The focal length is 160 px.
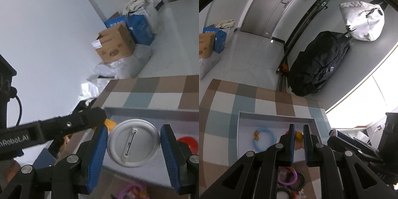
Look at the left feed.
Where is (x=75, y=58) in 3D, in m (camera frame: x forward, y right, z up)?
(1.189, -0.195, 0.311)

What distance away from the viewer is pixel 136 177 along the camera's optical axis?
6.23 inches

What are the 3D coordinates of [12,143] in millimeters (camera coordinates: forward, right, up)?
(95, -61, -30)

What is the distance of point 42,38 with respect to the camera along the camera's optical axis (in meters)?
1.012

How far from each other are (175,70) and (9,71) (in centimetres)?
98.0

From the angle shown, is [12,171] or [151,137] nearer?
[151,137]

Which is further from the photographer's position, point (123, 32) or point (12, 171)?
point (123, 32)

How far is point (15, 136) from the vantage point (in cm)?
9.8

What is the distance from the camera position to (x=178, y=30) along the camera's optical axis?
4.106 ft

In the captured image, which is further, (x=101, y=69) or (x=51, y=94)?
(x=101, y=69)

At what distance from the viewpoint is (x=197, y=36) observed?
103.3 centimetres

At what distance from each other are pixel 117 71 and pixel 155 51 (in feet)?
1.283

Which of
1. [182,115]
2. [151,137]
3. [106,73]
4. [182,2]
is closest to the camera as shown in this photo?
[151,137]

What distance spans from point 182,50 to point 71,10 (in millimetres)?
922

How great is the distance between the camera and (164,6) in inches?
75.74

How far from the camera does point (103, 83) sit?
1178mm

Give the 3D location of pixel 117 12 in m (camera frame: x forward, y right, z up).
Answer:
(1.421, 0.152, 0.868)

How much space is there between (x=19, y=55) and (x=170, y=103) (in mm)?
981

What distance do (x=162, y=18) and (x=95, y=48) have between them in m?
1.092

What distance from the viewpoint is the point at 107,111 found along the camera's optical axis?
0.286 metres

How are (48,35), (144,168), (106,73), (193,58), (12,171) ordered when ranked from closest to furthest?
1. (12,171)
2. (144,168)
3. (193,58)
4. (48,35)
5. (106,73)

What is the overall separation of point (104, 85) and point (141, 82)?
80.9 cm

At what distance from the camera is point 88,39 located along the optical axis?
1243 millimetres
